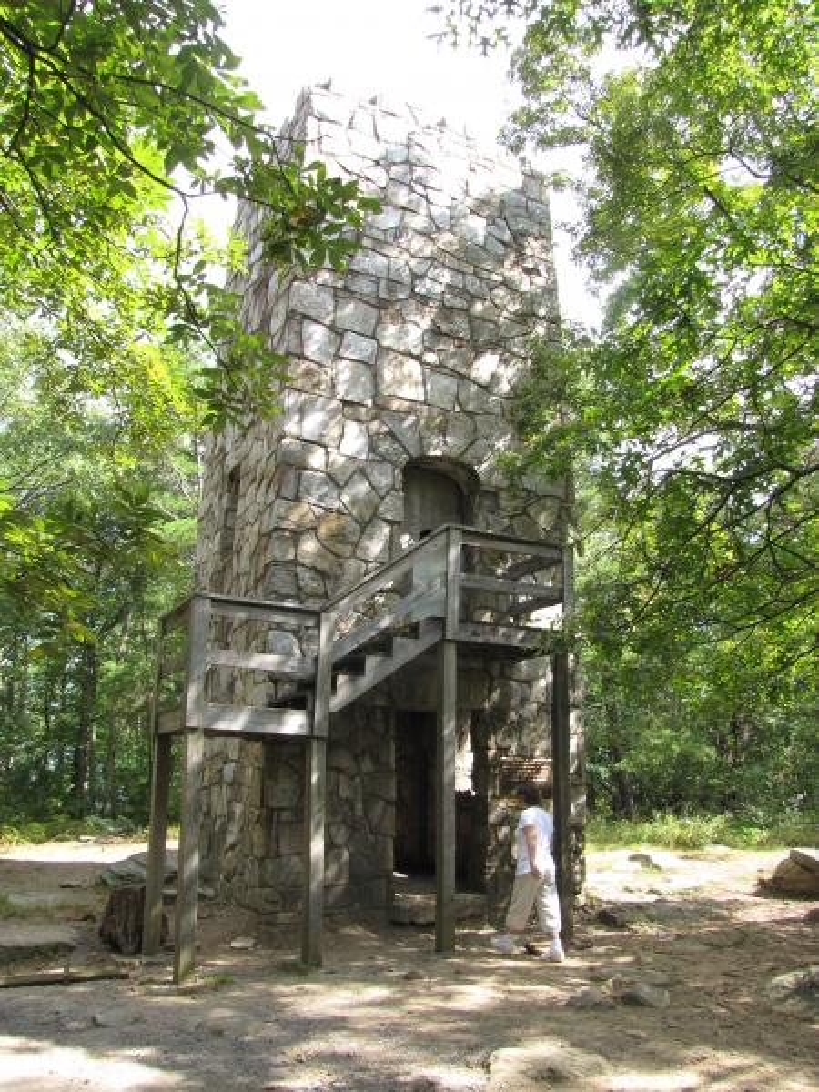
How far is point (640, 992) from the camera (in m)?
5.652
